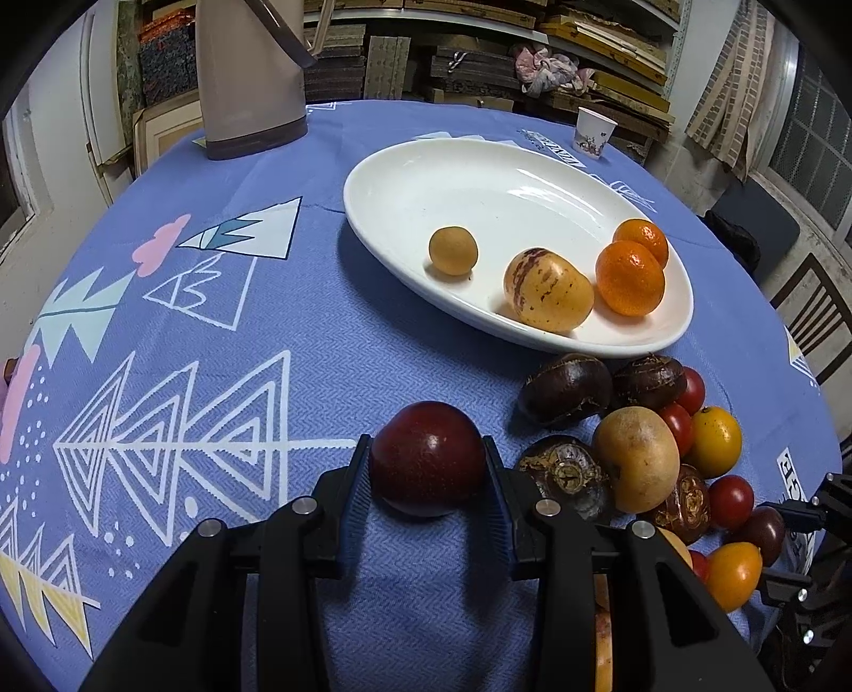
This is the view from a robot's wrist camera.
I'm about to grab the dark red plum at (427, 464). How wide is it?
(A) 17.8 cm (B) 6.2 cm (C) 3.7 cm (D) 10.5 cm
(C) 3.7 cm
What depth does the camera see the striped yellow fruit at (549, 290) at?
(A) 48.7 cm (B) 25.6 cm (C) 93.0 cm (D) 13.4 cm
(D) 13.4 cm
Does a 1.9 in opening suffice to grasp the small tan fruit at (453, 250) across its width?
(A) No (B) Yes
(B) Yes
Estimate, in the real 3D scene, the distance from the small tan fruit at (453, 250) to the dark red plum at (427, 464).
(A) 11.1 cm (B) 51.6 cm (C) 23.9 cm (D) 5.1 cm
(A) 11.1 cm
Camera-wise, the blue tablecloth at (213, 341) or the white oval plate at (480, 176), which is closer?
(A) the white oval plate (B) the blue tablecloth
(B) the blue tablecloth
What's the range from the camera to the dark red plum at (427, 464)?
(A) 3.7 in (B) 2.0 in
(A) 3.7 in
